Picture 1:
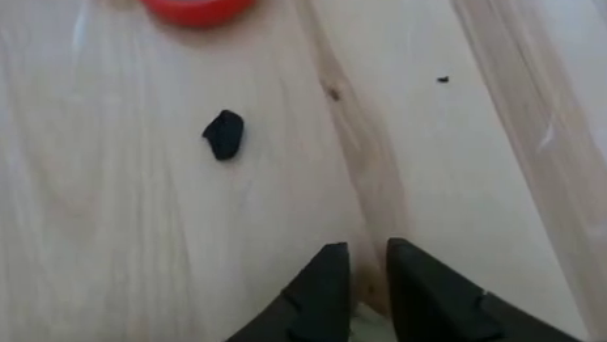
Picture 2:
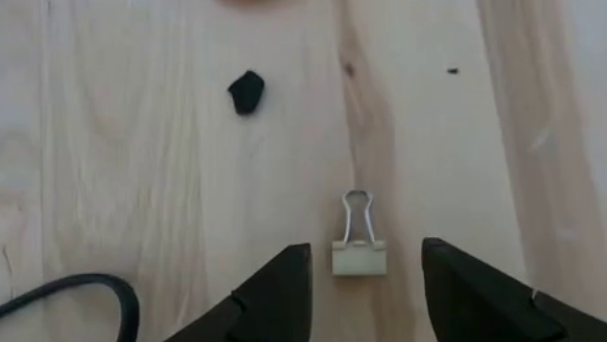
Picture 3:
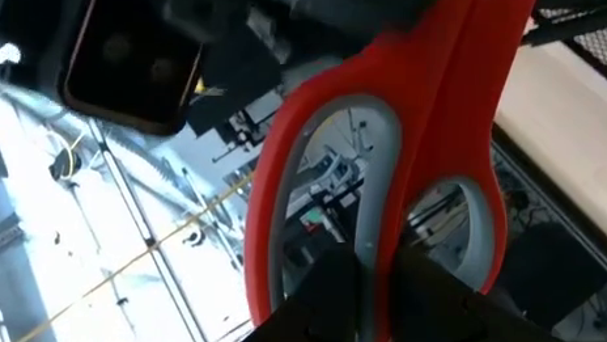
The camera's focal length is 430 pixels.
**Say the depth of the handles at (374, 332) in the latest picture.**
89 millimetres

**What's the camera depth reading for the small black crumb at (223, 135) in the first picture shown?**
105 millimetres

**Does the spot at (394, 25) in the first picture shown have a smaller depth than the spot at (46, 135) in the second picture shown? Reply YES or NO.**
YES

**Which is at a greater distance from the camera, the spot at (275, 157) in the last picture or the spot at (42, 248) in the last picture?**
the spot at (42, 248) in the last picture

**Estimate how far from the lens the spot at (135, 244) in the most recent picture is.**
3725 millimetres

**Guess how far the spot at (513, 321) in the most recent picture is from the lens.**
62 millimetres

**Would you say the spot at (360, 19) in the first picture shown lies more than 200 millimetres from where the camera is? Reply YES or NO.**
NO

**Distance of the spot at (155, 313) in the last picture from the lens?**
3478 millimetres

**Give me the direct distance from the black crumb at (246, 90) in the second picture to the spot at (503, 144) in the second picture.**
85 millimetres

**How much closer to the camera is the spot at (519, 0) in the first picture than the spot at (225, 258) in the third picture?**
3904 millimetres

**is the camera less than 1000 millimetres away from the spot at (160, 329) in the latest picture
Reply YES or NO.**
NO

